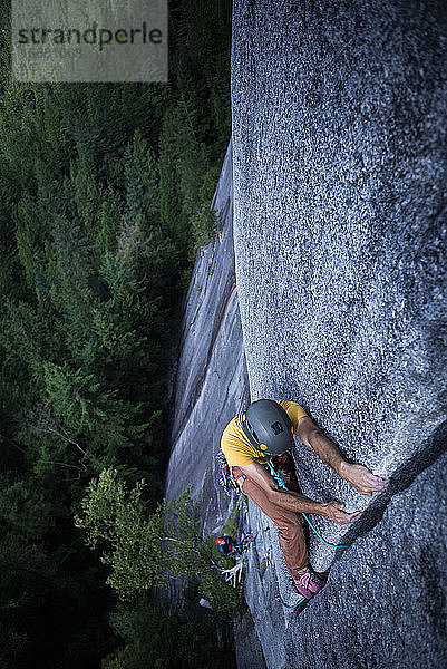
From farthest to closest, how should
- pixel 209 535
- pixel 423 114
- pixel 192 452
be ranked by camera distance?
pixel 192 452 → pixel 209 535 → pixel 423 114

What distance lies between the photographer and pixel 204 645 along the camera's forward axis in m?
8.53

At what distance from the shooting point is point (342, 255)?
7.20 feet

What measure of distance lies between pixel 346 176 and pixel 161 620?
436 inches

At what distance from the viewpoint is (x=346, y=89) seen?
77.6 inches

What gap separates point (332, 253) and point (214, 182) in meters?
12.6

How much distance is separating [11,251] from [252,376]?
2708 cm

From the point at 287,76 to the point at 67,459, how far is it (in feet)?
54.1

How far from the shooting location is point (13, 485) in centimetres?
1501

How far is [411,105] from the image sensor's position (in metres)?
1.68

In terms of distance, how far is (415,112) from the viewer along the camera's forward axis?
65.9 inches

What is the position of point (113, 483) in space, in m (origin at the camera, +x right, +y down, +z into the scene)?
(-2.54, 3.43, 9.88)

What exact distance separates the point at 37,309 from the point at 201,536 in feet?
58.1

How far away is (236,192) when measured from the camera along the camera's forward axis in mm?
4477

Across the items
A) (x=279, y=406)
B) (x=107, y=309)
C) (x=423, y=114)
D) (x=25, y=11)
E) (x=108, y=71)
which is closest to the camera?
(x=423, y=114)

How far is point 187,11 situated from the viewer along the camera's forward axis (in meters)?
19.0

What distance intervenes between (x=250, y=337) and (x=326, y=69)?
2881 mm

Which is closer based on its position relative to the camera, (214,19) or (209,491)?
(209,491)

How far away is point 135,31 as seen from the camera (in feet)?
79.9

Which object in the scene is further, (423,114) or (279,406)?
(279,406)

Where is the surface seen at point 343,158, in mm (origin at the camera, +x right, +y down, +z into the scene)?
(570, -831, 2029)

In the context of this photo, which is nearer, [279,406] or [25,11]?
[279,406]

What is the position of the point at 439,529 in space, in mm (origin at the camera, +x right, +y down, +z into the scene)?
(1001, 900, 1984)
